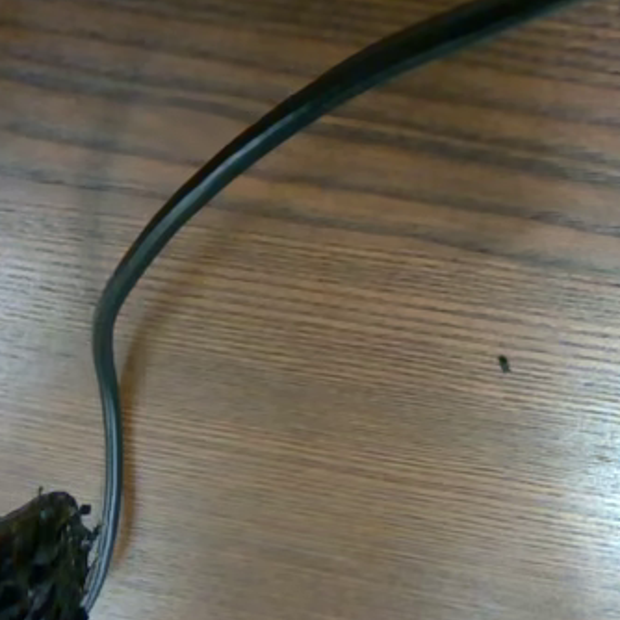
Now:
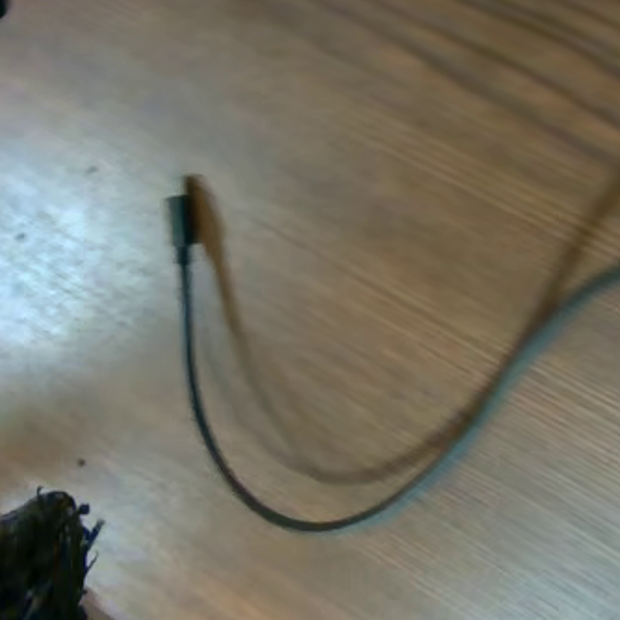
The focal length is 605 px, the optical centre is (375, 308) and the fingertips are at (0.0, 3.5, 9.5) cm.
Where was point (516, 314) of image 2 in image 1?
[88, 377]
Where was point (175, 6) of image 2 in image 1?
out of view
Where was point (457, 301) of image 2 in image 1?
[20, 383]
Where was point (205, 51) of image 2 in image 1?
out of view
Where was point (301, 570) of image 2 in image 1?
out of view
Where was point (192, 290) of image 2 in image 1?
out of view
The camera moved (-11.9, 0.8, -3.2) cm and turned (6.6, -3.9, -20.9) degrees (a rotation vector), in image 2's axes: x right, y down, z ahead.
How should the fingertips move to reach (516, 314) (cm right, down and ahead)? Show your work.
In image 1: (88, 377)
Lens distortion: small
Without the rotation = (88, 377) rotated by (-6.6, 3.9, 20.9) degrees = (116, 346)
Disparity in x = 116 - 516 = -400 px
Pixels from centre = 116 - 375 = -259 px
Depth = (focal length * move right - pixels from centre * move ahead) / disparity = (605 * (-11.9) - (-259) * (-3.2)) / (-400) = (-7199.5 - 828.8) / (-400) = -8028.3 / (-400) = 20.1 cm
Right of the camera = (x - centre x) * depth / focal length = (516 - 375) * 20.1 / 605 = 4.7 cm
Down from the camera = (y - centre y) * depth / focal length = (314 - 308) * 20.1 / 605 = 0.2 cm
Offset = (right, down, depth) - fingertips = (4.7, 0.2, 20.1) - (0.0, 3.5, 9.5) = (4.7, -3.3, 10.6) cm
Between the fingers? no
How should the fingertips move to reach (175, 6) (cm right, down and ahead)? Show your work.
In image 1: out of view, so can't triangulate
Estimated depth: about 20.8 cm
Right of the camera = (x - centre x) * depth / focal length = (175 - 375) * 20.8 / 605 = -6.9 cm
Down from the camera = (y - centre y) * depth / focal length = (6 - 308) * 20.8 / 605 = -10.4 cm
Offset = (right, down, depth) - fingertips = (-6.9, -10.4, 20.8) - (0.0, 3.5, 9.5) = (-6.9, -13.9, 11.3) cm
Between the fingers? no
